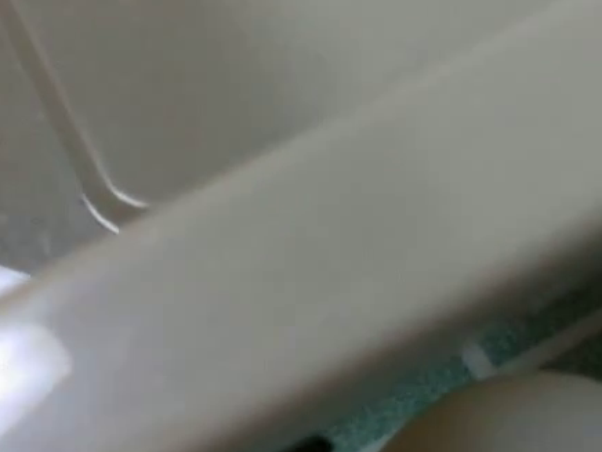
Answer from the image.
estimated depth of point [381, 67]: 16.7 cm
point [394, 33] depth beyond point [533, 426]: 6.1 cm
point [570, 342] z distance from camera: 15.8 cm
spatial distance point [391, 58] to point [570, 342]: 4.5 cm
